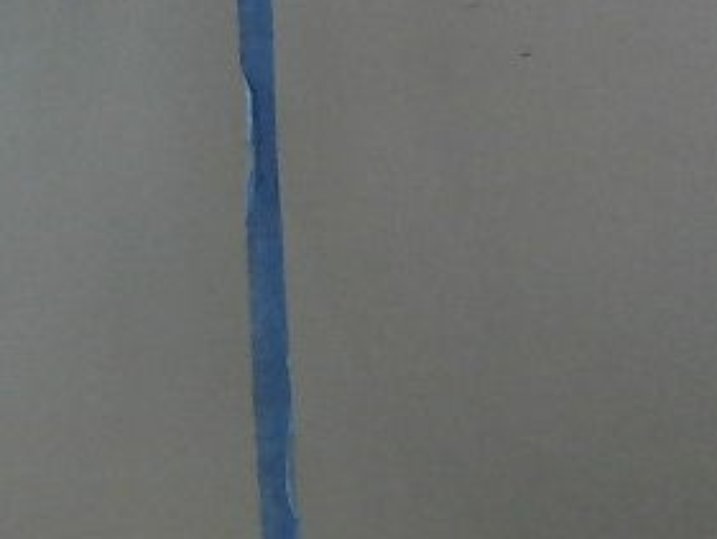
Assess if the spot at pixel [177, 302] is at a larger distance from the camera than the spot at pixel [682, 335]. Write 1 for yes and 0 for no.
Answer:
1
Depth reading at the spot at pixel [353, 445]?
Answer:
about 29.3 cm
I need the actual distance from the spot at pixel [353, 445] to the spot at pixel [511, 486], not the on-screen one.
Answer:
about 4.1 cm
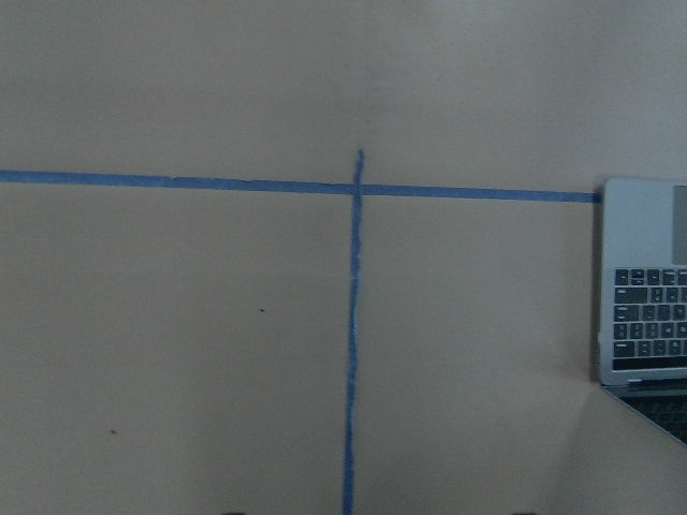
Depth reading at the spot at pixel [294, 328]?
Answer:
about 45.9 cm
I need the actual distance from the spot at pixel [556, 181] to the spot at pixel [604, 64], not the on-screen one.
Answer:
about 13.9 cm
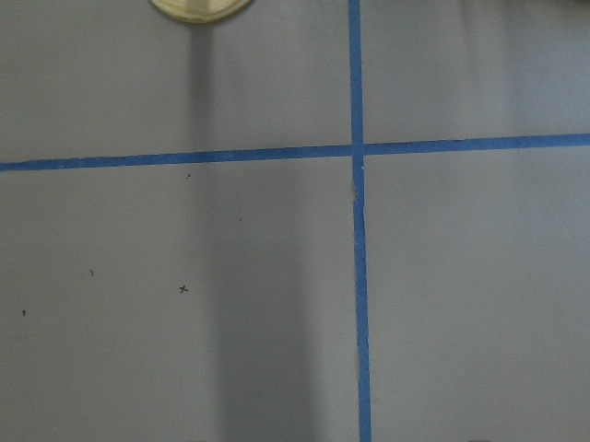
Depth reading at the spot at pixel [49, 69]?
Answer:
about 42.0 cm
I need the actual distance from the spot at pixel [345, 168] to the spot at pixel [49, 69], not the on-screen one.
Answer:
about 30.8 cm
